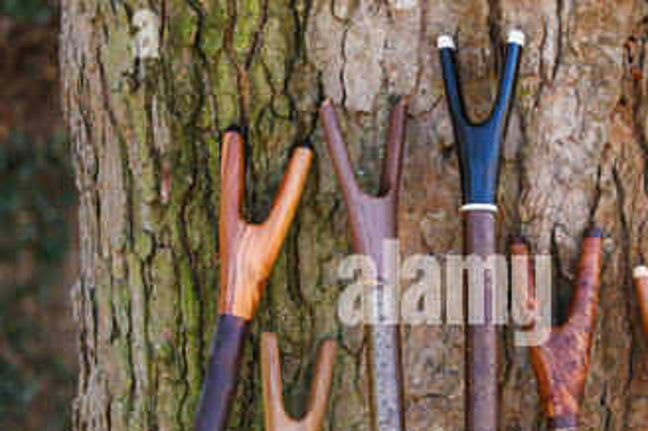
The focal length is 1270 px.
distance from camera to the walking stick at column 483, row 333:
37.6 inches
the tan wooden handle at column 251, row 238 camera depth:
37.9 inches
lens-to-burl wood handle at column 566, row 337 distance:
37.8 inches
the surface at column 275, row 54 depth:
39.3 inches
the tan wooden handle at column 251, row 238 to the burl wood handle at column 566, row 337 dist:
9.8 inches
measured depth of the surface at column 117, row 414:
41.6 inches
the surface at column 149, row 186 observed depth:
40.1 inches
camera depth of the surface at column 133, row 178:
40.3 inches
